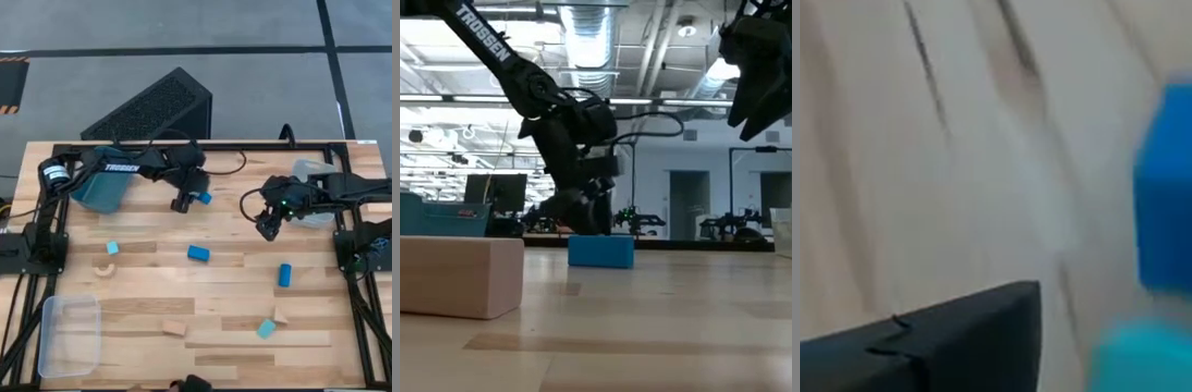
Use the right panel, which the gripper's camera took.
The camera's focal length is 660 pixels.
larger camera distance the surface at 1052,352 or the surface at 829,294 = surface at 829,294
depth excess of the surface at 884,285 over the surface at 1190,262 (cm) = 3.7
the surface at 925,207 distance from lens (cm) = 14.6
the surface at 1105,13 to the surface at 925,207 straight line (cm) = 5.5
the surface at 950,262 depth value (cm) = 14.2
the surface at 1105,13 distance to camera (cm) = 13.2
